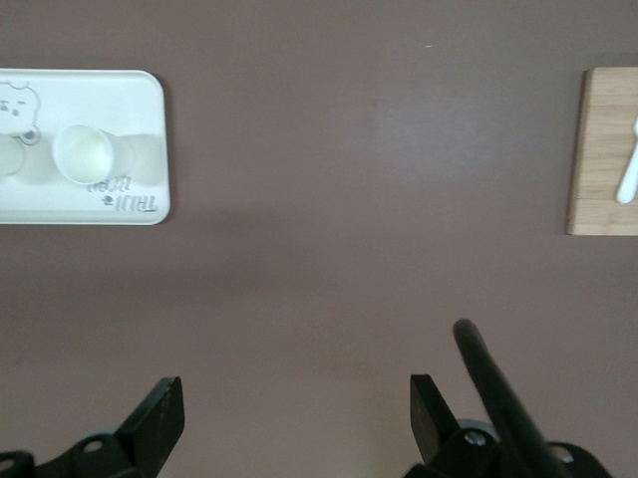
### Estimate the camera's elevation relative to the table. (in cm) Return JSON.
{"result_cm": 58.0}

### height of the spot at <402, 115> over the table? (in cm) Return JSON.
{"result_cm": 0.0}

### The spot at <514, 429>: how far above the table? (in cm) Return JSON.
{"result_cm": 49.1}

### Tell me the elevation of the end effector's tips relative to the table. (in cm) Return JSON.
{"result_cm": 43.0}

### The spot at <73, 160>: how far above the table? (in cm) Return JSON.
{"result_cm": 5.1}

